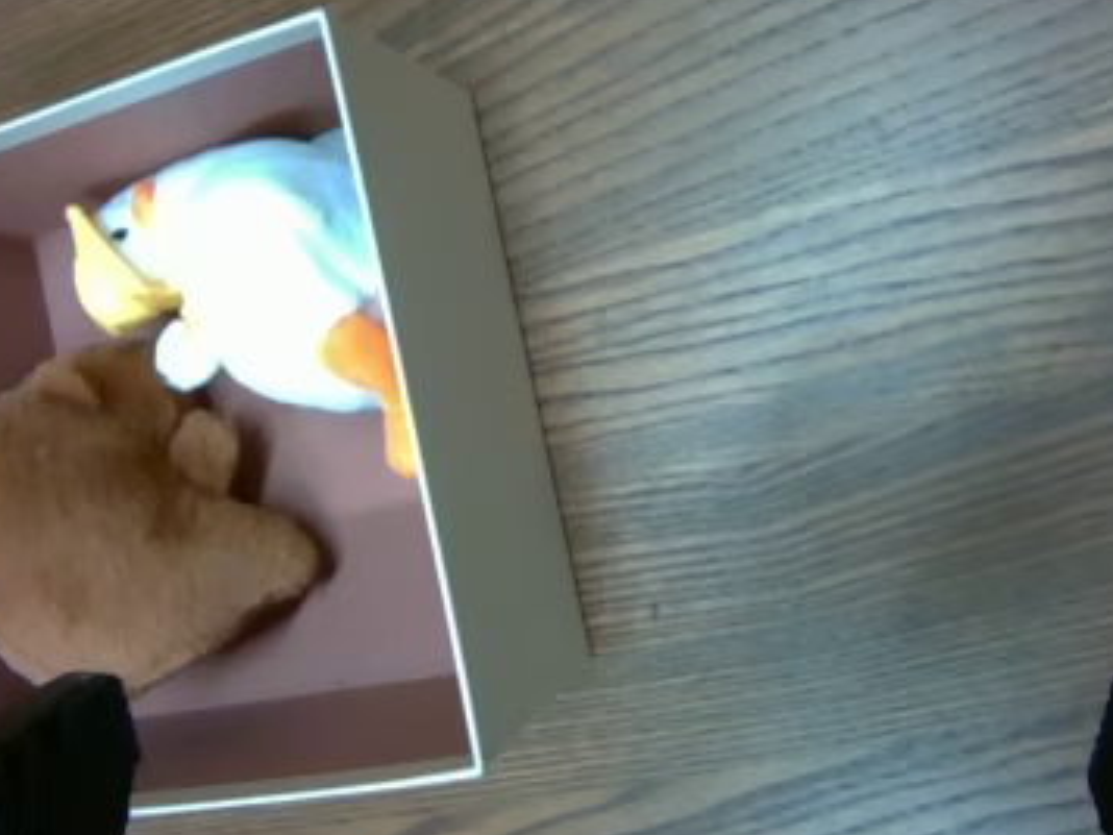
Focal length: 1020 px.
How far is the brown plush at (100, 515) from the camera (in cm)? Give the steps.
Physical size: about 9.6 cm
Edge pixels: (19, 388), (190, 657)
Apparent size = sqrt((190 - 19)^2 + (657 - 388)^2) = 319 px
Distance = focal length * physical size / apparent size = 1020 * 9.6 / 319 = 30.7 cm
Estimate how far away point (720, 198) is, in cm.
31.3
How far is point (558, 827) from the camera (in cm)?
33.2
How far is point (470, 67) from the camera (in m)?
0.336
